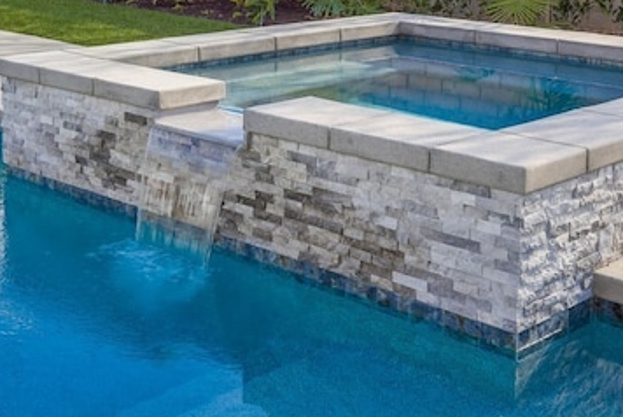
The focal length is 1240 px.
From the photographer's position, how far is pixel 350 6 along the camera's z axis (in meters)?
12.7

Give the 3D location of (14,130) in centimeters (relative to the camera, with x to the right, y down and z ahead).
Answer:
(-178, -47, 743)

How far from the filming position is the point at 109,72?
6.89m

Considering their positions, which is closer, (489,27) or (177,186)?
(177,186)

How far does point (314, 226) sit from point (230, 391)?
116 cm

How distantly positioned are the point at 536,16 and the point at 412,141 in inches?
253

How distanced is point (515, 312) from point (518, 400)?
391 mm

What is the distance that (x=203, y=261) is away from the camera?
6.08 meters

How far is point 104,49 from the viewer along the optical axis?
782 cm

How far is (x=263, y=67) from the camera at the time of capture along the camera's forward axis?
8470 mm

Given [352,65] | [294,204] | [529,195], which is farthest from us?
[352,65]

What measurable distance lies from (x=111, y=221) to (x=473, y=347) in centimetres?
245

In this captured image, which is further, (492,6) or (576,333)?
(492,6)

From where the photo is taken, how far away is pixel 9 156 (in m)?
7.52

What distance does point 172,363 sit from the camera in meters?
4.96

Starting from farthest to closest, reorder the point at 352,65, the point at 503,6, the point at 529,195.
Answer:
1. the point at 503,6
2. the point at 352,65
3. the point at 529,195

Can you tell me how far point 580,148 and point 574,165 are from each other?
0.36ft

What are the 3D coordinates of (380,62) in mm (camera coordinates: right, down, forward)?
(499, -1055, 8942)

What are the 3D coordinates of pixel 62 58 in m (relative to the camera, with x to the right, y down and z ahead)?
(-1.47, -0.88, 7.31)

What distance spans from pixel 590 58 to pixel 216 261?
344 cm

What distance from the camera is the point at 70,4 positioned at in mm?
14441

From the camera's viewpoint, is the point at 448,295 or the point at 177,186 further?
the point at 177,186

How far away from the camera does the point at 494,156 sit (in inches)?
191
